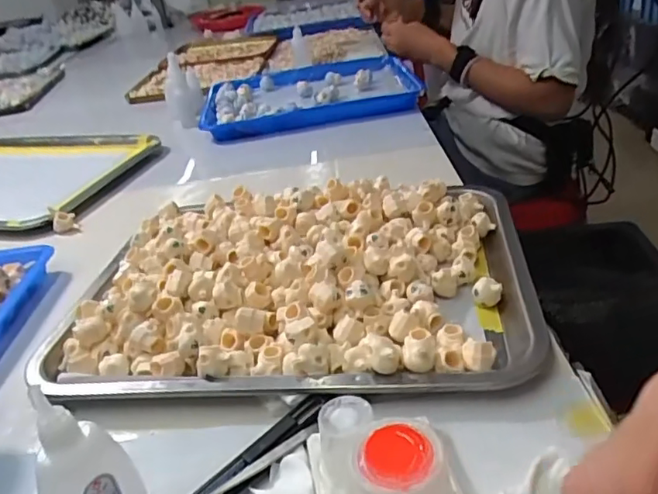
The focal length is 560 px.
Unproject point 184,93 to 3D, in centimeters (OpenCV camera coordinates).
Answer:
(-21.8, -23.3, 85.5)

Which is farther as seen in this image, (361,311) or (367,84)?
(367,84)

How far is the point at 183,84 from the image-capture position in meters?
0.85

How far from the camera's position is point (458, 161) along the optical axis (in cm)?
102.9

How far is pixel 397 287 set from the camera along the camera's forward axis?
41.3 cm

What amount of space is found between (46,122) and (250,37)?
47.5 cm

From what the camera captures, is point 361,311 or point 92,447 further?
point 361,311

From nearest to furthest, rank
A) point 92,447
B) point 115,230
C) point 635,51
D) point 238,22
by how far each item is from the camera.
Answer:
1. point 92,447
2. point 115,230
3. point 238,22
4. point 635,51

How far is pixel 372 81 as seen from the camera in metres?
0.90

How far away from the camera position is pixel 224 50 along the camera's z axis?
1287 millimetres

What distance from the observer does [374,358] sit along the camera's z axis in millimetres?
340

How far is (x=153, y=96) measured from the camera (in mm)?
998

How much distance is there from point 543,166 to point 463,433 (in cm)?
85.5

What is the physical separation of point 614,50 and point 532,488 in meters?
2.47

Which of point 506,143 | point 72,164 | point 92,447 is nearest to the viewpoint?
point 92,447

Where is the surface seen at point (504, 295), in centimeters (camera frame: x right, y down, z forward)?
(12.8, 3.6, 40.5)

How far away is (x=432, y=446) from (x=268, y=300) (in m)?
0.21

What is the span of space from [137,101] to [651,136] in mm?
2060

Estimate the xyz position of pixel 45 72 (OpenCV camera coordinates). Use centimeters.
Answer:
(-60.7, -37.4, 121.8)

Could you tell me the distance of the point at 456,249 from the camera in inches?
18.01

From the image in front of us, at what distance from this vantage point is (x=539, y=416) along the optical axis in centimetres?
32.3

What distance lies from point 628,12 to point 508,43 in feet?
5.78

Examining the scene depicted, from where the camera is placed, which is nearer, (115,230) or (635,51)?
(115,230)
